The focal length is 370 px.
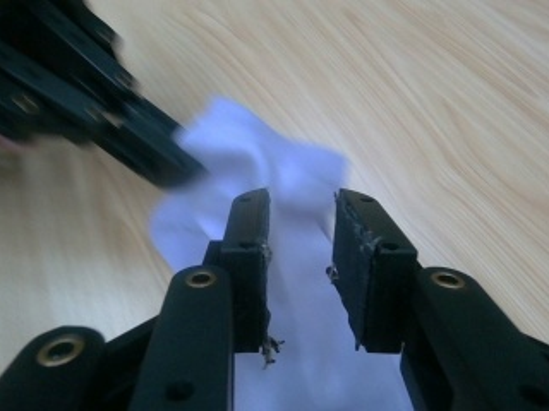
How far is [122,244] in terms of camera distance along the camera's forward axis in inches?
8.21

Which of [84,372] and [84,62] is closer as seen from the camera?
[84,372]

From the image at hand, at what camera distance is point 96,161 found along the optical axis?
0.777 feet

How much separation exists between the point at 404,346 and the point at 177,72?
0.842ft

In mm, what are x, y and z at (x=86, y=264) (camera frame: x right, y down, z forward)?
(-104, 33, 203)

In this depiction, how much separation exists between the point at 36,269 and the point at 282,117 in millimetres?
175

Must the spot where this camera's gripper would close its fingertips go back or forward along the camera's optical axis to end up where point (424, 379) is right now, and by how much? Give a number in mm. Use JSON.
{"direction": "back", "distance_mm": 46}

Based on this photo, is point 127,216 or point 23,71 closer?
point 23,71

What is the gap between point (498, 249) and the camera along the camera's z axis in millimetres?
204

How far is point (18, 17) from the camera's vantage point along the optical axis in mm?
137

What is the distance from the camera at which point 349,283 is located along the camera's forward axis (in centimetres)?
9.0

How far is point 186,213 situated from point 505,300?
0.566 ft

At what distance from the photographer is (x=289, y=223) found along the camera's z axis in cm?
20.4

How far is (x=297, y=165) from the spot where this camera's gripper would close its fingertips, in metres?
0.111

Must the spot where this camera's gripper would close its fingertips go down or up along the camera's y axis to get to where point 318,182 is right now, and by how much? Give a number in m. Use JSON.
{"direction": "up", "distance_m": 0.022}

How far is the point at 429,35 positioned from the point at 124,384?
32.0cm

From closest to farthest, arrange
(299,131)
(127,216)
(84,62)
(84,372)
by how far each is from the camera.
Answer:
1. (84,372)
2. (84,62)
3. (127,216)
4. (299,131)

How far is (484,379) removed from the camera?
4.9 cm

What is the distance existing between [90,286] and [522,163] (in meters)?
0.263

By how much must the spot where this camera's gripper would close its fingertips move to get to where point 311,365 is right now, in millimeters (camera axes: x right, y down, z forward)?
(11, 67, 63)

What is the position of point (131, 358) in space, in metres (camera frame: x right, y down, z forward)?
(-0.024, 0.026, 0.062)

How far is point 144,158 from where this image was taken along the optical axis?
5.87 inches

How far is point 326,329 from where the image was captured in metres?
0.183

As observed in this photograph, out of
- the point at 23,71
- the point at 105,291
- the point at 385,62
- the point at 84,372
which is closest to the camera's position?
the point at 84,372

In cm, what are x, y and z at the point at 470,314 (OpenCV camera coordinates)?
(3.2, 1.8, 6.2)

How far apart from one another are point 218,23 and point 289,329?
0.820 ft

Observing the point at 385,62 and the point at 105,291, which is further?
the point at 385,62
